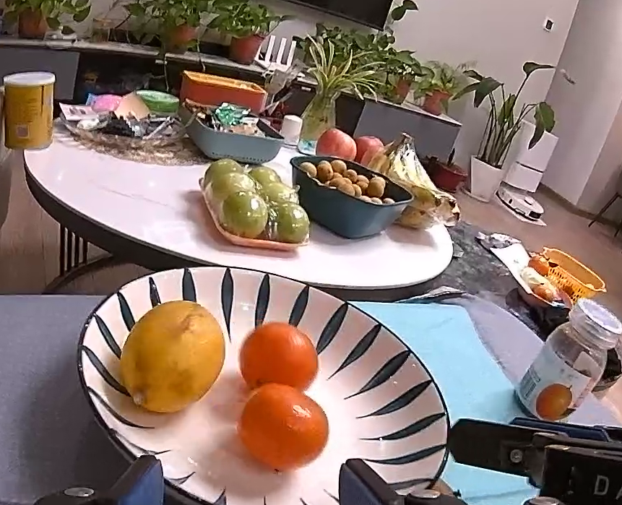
point (292, 285) distance from lens = 33.2 cm
point (206, 202) z distance from camera = 79.1 cm
greater camera distance (point (86, 111), point (392, 6)) = point (392, 6)
point (204, 22) distance to camera = 228.8 cm
measured depth of point (35, 447) = 20.1 cm
depth to point (404, 273) = 79.1 cm
point (204, 22) distance from point (35, 447) = 240.5 cm
